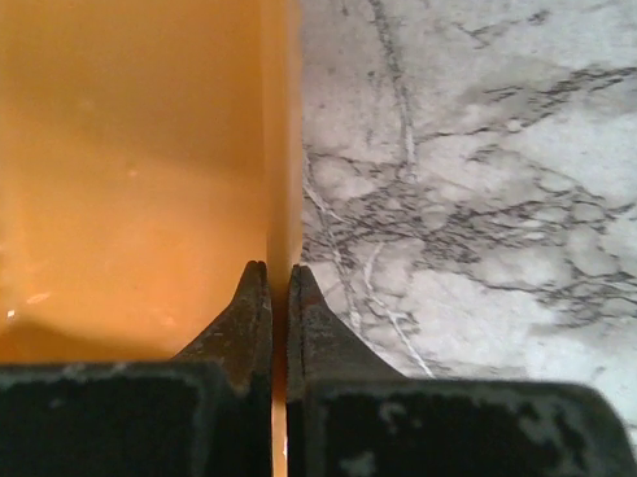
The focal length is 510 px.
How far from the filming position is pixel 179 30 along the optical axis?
0.20 m

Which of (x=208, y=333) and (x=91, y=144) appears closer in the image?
(x=208, y=333)

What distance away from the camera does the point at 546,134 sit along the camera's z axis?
8.54 inches

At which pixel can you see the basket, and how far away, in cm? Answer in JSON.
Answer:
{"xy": [112, 121], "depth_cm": 21.1}

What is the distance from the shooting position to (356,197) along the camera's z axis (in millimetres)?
230

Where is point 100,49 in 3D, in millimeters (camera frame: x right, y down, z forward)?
(-91, -79, 203)

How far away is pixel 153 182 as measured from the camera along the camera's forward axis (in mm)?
215

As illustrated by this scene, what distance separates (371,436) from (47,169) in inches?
9.11

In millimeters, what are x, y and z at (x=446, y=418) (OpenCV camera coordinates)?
(8, 12, 34)

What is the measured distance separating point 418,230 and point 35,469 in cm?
20.9

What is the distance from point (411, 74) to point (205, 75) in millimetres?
88

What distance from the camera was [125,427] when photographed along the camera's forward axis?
33 millimetres

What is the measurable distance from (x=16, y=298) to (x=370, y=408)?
259mm

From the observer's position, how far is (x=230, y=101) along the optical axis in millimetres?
201

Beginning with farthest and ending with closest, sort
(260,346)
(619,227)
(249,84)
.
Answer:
1. (619,227)
2. (249,84)
3. (260,346)

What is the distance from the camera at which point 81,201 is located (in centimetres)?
22.3

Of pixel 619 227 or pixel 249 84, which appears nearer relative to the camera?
pixel 249 84

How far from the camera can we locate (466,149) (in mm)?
221
